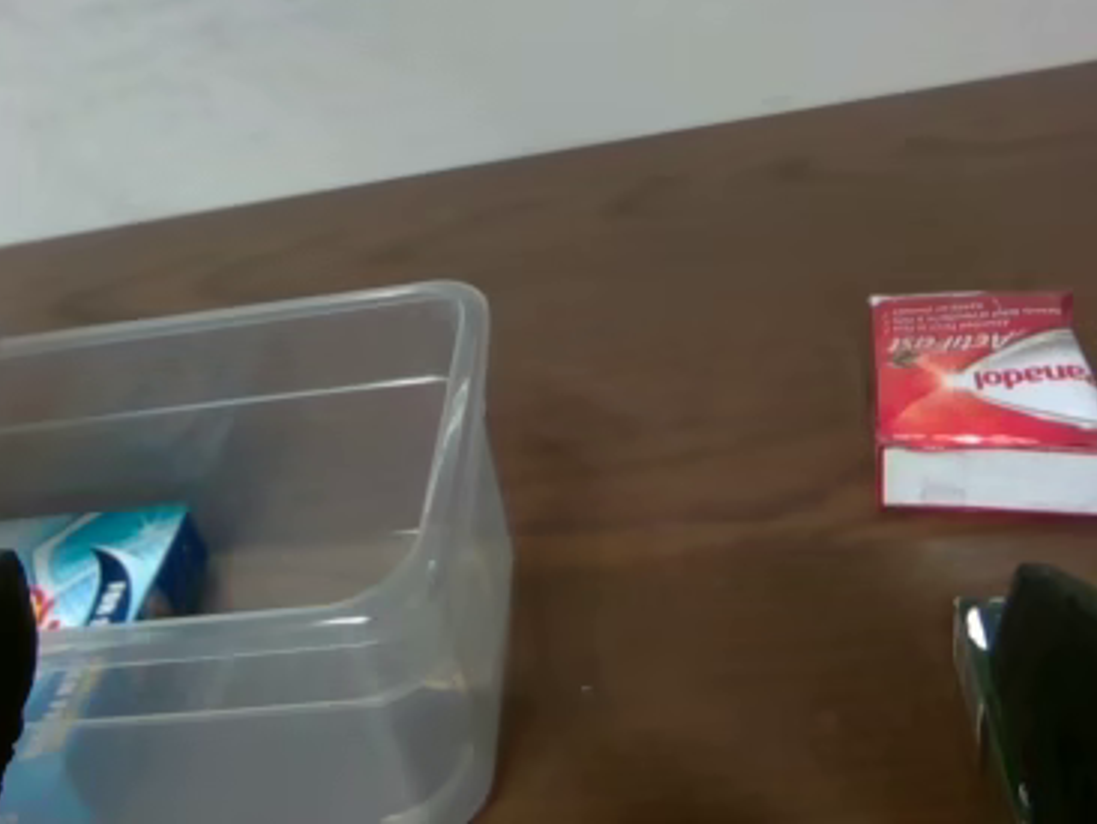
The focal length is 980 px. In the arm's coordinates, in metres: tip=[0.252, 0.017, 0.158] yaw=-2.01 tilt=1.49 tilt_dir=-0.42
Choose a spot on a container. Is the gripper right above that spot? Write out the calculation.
Container: pixel (298, 705)
Spot straight below the gripper: below the image
Offset right in the image ~ -0.069 m
Offset up in the image ~ 0.068 m
Image right, in the arm's axes = (cos(yaw), sin(yaw)) = (cos(-2.01), sin(-2.01)) = (-0.425, -0.905)
Image up, in the arm's axes = (-sin(yaw), cos(yaw)) = (0.905, -0.425)
Move = offset right * image right + offset up * image up = -0.069 * (-0.425, -0.905) + 0.068 * (0.905, -0.425) = (0.091, 0.034) m
Goal = tip + move = (0.252, 0.017) + (0.091, 0.034) = (0.343, 0.051) m
Distance to move = sqrt(0.091**2 + 0.034**2) = 0.097 m
Lined up (within 0.02 m)? 0.097 >= 0.02, so no
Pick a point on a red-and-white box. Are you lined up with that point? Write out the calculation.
Red-and-white box: pixel (996, 429)
Spot straight below the gripper: below the image
Offset right in the image ~ 0.114 m
Offset up in the image ~ 0.171 m
Image right, in the arm's axes = (cos(yaw), sin(yaw)) = (cos(-2.01), sin(-2.01)) = (-0.425, -0.905)
Image up, in the arm's axes = (-sin(yaw), cos(yaw)) = (0.905, -0.425)
Move = offset right * image right + offset up * image up = 0.114 * (-0.425, -0.905) + 0.171 * (0.905, -0.425) = (0.106, -0.176) m
Goal = tip + move = (0.252, 0.017) + (0.106, -0.176) = (0.358, -0.159) m
Distance to move = sqrt(0.106**2 + (-0.176)**2) = 0.205 m
Lined up (within 0.02 m)? 0.205 >= 0.02, so no
